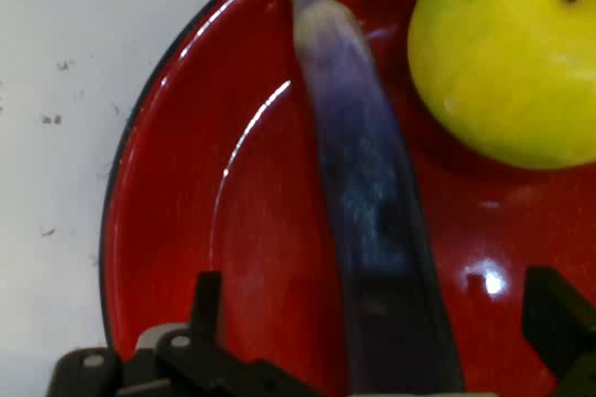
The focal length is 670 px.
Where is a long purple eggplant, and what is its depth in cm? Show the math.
Location: (367, 185)
Edges: (322, 186), (411, 172)
Apparent span = √((411 − 322)² + (186 − 172)²) = 90 px
Physical span ≈ 3.0 cm
Depth = focal length × physical span / apparent span = 670 × 3.0 / 90 = 22.3 cm
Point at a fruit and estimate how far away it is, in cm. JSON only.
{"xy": [512, 41], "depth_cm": 19.0}
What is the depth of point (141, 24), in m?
0.294
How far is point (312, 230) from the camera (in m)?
0.260
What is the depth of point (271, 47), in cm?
26.1
